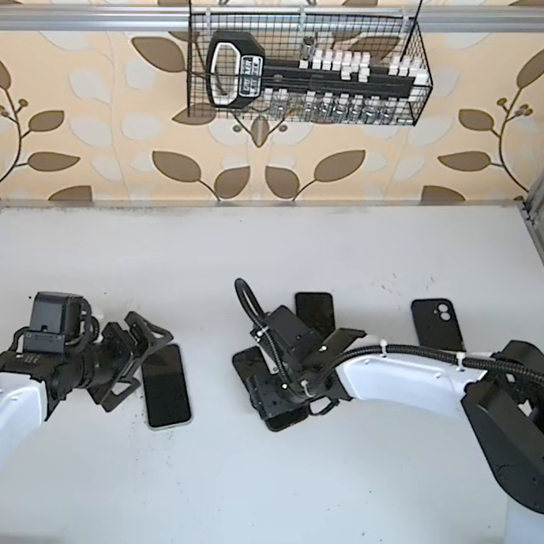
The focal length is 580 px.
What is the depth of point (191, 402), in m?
0.940
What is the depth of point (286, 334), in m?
0.751
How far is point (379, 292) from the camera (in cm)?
108.8
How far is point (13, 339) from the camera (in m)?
0.689
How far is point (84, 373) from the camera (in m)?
0.732
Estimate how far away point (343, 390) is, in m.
0.676
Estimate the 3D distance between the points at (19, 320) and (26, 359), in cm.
6.5
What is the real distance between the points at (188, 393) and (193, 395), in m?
0.010
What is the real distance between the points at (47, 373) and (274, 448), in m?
0.424
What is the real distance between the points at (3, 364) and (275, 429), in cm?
44.7
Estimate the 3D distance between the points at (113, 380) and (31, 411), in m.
0.197
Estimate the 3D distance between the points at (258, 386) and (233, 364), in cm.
13.4
